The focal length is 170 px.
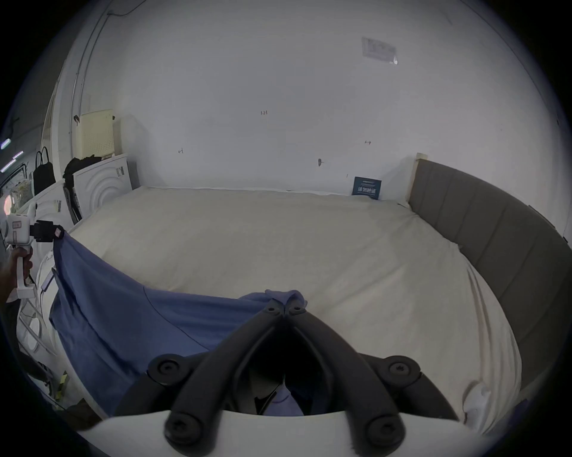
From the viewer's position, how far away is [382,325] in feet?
0.855

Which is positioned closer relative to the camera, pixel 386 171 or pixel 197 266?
pixel 197 266

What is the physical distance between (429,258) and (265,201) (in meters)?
0.701

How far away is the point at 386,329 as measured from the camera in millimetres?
251

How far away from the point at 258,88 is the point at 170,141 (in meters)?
0.756

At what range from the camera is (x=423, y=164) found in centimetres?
68.8

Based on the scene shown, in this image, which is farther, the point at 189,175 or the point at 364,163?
the point at 189,175

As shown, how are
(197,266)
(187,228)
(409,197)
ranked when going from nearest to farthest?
(197,266) < (187,228) < (409,197)

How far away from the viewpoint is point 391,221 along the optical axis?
634 mm

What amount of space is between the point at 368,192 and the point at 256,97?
89.9 centimetres

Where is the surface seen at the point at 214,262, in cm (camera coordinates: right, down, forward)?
(-18.4, 8.8, 40.9)

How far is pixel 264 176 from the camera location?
1025 millimetres

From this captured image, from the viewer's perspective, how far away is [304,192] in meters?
0.959

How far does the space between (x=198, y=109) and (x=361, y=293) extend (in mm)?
1305

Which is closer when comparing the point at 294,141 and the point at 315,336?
the point at 315,336

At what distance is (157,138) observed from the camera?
0.967 meters

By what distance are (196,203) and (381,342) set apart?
875mm

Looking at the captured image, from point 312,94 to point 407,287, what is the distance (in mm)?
996

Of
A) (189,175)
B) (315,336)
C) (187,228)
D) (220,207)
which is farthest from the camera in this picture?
(189,175)

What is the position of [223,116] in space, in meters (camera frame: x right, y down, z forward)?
(-0.390, -0.701, 0.861)

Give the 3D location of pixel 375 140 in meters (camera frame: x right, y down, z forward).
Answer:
(0.521, -0.512, 0.809)

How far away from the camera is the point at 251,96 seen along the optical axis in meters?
0.784

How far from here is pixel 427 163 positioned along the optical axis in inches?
25.75
